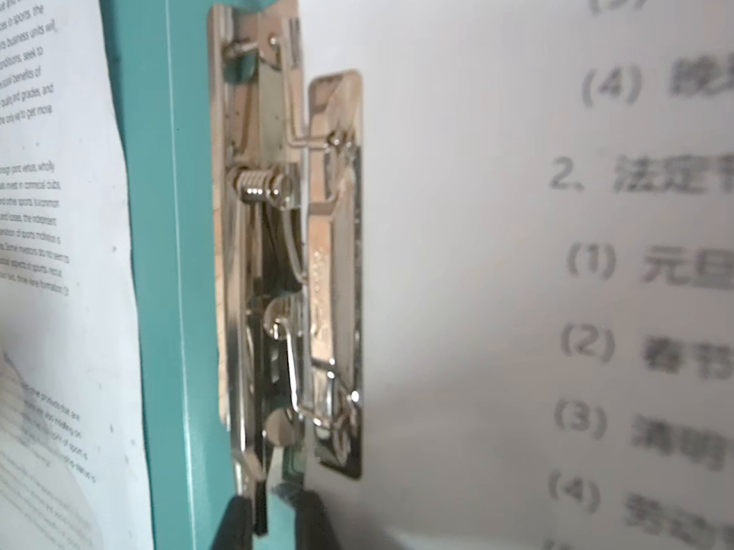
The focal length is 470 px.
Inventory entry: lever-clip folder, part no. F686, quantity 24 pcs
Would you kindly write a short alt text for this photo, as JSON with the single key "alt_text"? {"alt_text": "Close-up of a teal folder with a shiny metal clip, an English printed page on the left and a Chinese printed page on the right."}
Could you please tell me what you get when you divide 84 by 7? Dividing 84 by 7 gives 12.
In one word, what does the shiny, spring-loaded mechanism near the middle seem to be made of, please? Metal
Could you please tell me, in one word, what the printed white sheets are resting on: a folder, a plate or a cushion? Folder
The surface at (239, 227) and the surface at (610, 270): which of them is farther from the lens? The surface at (239, 227).
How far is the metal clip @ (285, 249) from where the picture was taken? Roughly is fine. Approx. 88 millimeters.
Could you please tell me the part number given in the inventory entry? Part no. F686
